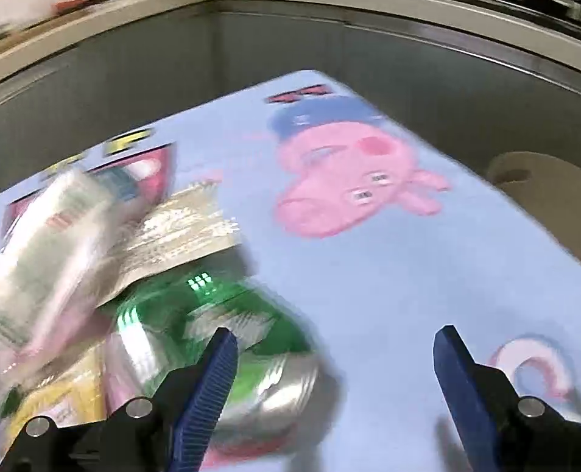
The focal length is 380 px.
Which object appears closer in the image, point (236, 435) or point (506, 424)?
point (506, 424)

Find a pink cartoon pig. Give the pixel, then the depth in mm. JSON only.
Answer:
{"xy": [352, 183], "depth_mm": 333}

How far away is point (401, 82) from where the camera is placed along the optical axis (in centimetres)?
64.9

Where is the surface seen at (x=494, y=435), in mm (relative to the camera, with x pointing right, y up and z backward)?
(43, -44, -64)

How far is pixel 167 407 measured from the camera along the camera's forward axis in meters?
0.08

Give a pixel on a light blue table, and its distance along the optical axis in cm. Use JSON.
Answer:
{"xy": [401, 281], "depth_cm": 25.8}

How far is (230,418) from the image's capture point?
0.15m

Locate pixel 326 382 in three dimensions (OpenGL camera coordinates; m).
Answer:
(0.020, -0.088, -0.211)

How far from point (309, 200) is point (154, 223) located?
0.13 m

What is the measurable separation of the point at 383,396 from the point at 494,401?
142 millimetres

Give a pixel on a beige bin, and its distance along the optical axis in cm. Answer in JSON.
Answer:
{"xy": [566, 207], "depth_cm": 42.1}

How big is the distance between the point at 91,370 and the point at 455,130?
2.202ft

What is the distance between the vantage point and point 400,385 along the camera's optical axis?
207 mm

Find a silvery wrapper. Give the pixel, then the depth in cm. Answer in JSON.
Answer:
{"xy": [182, 231], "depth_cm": 24.5}

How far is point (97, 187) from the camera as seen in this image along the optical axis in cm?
22.3

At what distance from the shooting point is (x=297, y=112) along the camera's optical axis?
16.67 inches

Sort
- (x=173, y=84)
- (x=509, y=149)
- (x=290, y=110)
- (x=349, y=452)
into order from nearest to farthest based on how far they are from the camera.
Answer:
(x=349, y=452)
(x=290, y=110)
(x=509, y=149)
(x=173, y=84)

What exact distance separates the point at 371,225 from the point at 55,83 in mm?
690

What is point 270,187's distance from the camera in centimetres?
33.3

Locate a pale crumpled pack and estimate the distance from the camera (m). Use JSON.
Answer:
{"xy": [48, 256], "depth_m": 0.194}

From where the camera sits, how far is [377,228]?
29.4cm

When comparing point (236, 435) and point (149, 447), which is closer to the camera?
point (149, 447)

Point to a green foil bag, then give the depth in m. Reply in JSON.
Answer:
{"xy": [274, 335], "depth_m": 0.177}
